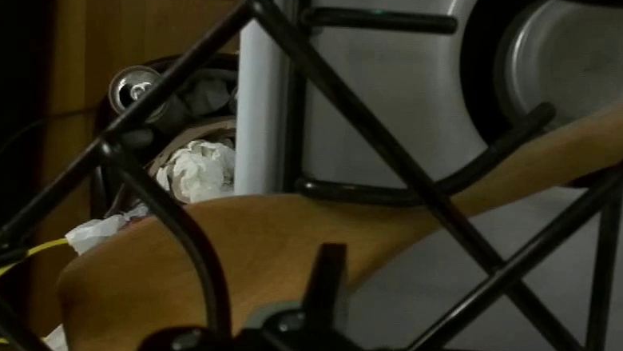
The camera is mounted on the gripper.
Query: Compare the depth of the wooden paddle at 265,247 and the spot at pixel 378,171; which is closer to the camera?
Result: wooden paddle at 265,247
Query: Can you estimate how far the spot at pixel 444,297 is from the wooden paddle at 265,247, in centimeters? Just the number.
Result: 8.8
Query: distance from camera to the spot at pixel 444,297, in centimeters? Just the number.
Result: 23.9
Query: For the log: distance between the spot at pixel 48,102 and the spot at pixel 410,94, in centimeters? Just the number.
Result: 108.4
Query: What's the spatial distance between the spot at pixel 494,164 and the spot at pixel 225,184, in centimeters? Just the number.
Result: 34.5
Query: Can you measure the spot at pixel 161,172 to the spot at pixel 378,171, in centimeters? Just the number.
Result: 30.6
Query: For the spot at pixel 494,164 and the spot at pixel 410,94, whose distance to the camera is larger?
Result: spot at pixel 410,94
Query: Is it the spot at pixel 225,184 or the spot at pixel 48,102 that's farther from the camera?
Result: spot at pixel 48,102
